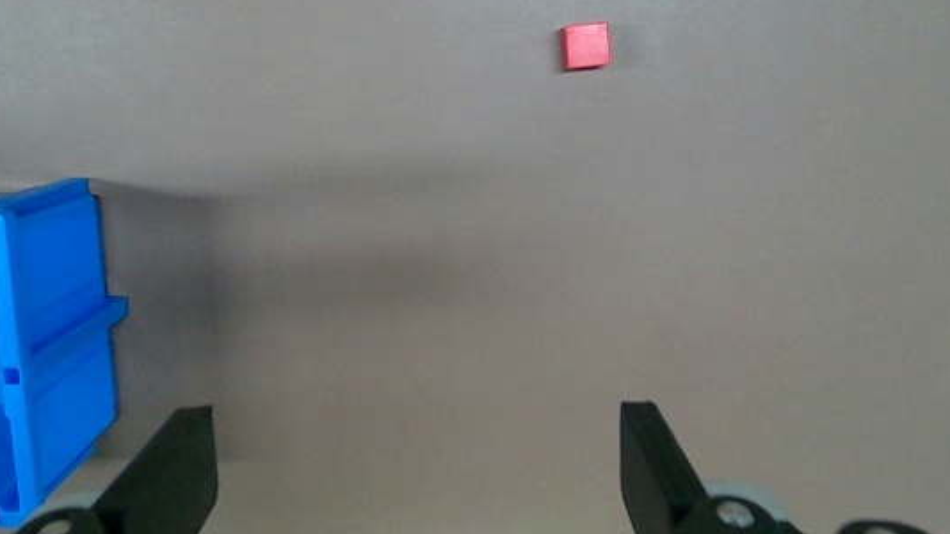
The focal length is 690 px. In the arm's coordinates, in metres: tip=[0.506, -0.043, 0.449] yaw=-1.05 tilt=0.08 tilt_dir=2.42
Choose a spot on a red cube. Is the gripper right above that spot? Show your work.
Red cube: pixel (586, 48)
Going straight down, the gripper lands at: (487, 161)
Offset right in the image ≈ 0.083 m
Offset up in the image ≈ 0.096 m
Image right, in the arm's axes = (cos(yaw), sin(yaw)) = (cos(-1.05), sin(-1.05)) = (0.498, -0.867)
Image up, in the arm's axes = (-sin(yaw), cos(yaw)) = (0.867, 0.498)
Move = offset right × image right + offset up × image up = 0.083 × (0.498, -0.867) + 0.096 × (0.867, 0.498) = (0.125, -0.024) m
Target = tip + move = (0.506, -0.043) + (0.125, -0.024) = (0.631, -0.067) m
Length of the move = √(0.125² + (-0.024)²) = 0.127 m
Lined up (within 0.02 m)? 0.127 ≥ 0.02, so no
